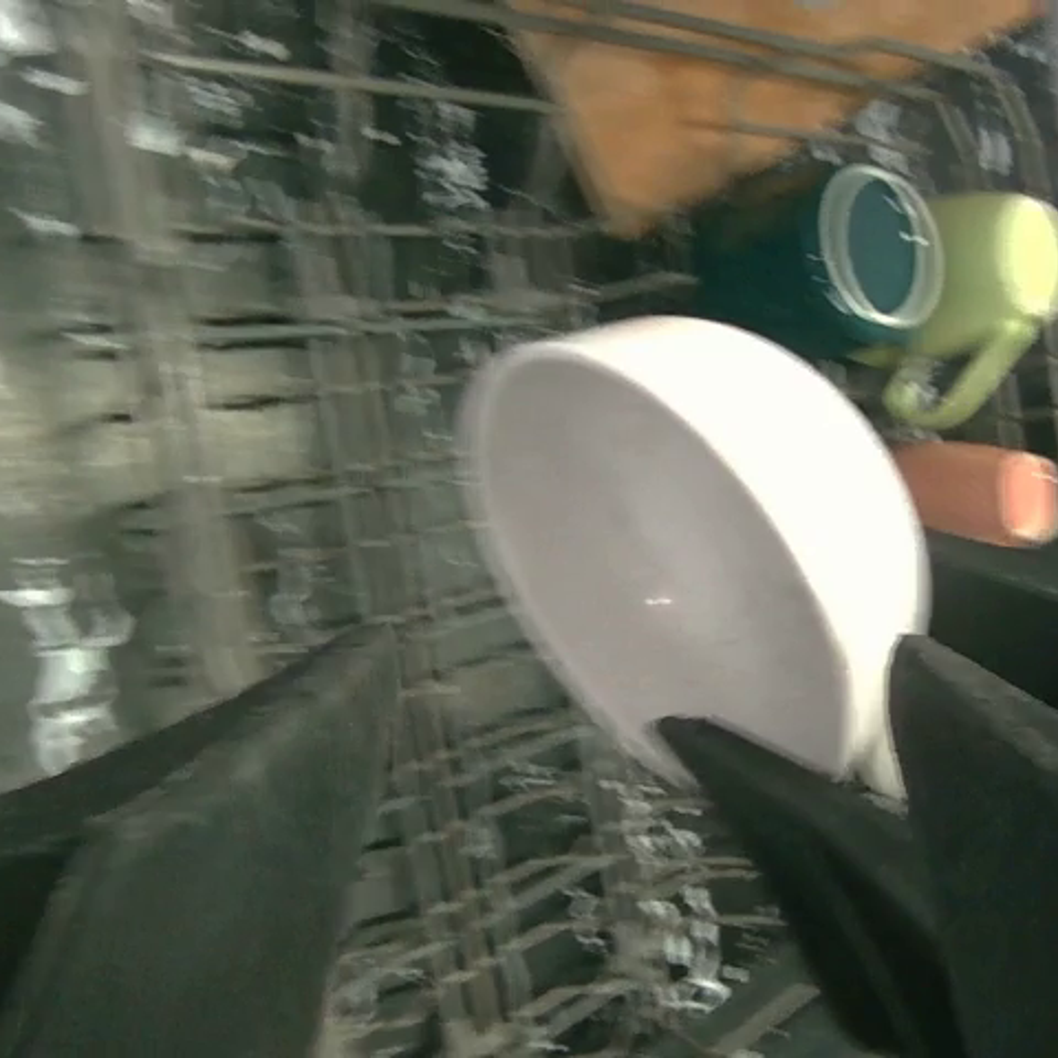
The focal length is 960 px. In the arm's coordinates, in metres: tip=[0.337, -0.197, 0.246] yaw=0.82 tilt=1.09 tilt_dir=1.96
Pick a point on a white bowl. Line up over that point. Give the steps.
White bowl: at (743, 446)
Spot straight below the gripper: (222, 617)
Offset right in the picture ≈ 0.015 m
Offset up in the picture ≈ 0.033 m
Picture right, in the arm's axes = (cos(yaw), sin(yaw)) = (cos(0.82), sin(0.82)) = (0.682, 0.731)
Picture up, in the arm's axes = (-sin(yaw), cos(yaw)) = (-0.731, 0.682)
Move = offset right × picture right + offset up × picture up = 0.015 × (0.682, 0.731) + 0.033 × (-0.731, 0.682) = (-0.014, 0.033) m
Target = tip + move = (0.337, -0.197) + (-0.014, 0.033) = (0.323, -0.164) m
Distance to move = √((-0.014)² + 0.033²) = 0.036 m
Already lined up (within 0.02 m)? 0.036 ≥ 0.02, so no
